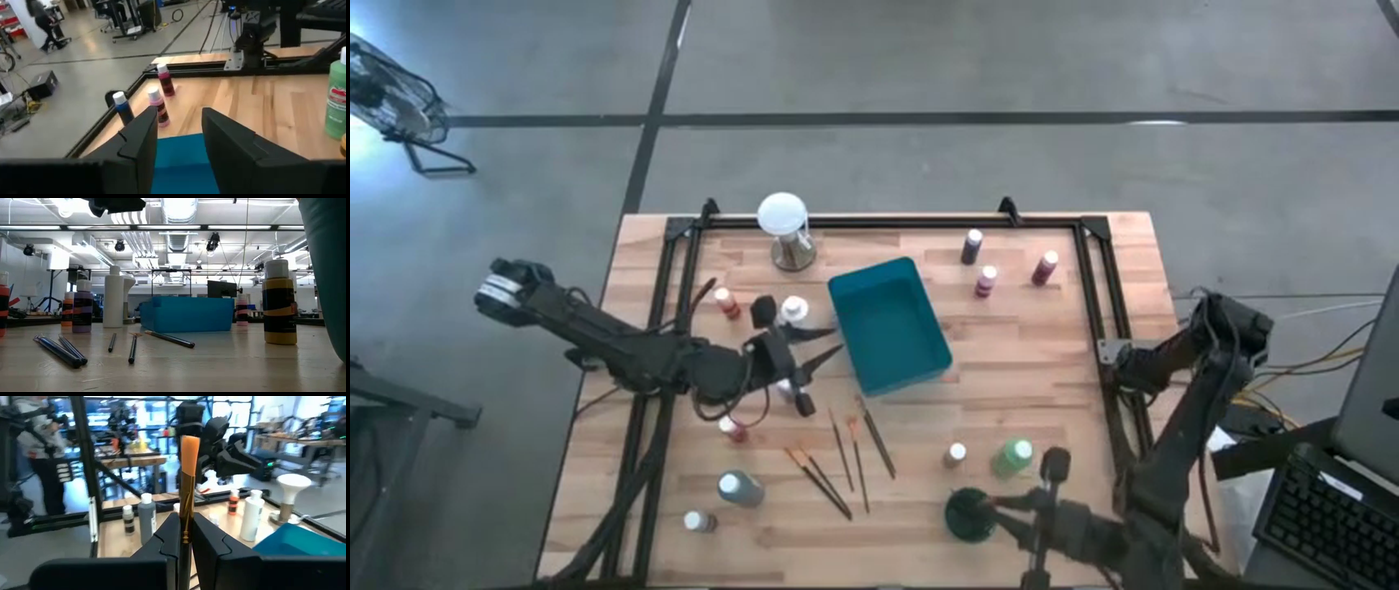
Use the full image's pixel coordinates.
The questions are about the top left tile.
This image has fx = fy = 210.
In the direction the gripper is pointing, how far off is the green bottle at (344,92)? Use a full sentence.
The approach depth from the fingertips to the green bottle at (344,92) is about 19.6 centimeters.
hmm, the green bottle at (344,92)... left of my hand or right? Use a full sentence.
Measured against the claw, the green bottle at (344,92) lies right.
